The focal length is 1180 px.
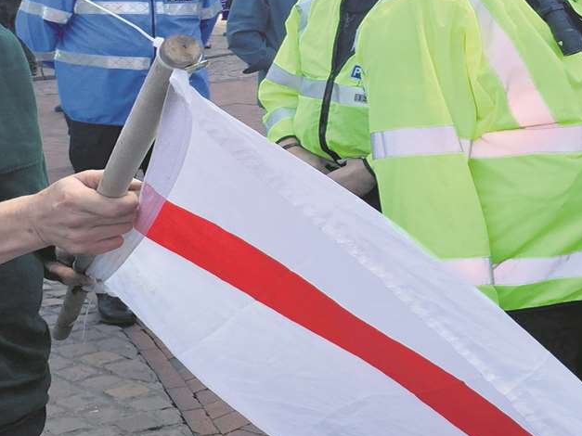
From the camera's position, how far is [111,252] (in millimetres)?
1890

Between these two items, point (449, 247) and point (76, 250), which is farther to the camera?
point (449, 247)

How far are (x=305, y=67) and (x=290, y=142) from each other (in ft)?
0.90

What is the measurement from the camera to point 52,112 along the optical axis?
13.0 m

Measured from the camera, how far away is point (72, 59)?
5428 mm

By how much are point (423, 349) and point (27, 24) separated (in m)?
4.27

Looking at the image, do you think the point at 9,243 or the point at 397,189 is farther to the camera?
the point at 397,189

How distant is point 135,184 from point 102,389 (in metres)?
3.19

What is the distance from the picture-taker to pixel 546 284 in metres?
2.56

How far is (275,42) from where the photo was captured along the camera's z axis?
6.60m

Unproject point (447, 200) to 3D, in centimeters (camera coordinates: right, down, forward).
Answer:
(33, -4, 248)

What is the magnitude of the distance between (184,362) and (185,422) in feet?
8.81

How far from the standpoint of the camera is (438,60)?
2.51m

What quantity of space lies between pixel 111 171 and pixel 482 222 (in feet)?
3.60

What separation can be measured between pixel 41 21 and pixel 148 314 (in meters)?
3.90

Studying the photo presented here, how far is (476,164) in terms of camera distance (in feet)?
8.44

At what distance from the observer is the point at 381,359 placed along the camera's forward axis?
1775mm

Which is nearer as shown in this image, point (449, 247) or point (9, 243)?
point (9, 243)

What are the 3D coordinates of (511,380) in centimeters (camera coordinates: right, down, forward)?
(31, 23, 164)

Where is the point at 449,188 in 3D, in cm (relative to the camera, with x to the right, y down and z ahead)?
(34, -6, 248)

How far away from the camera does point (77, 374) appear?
16.8ft
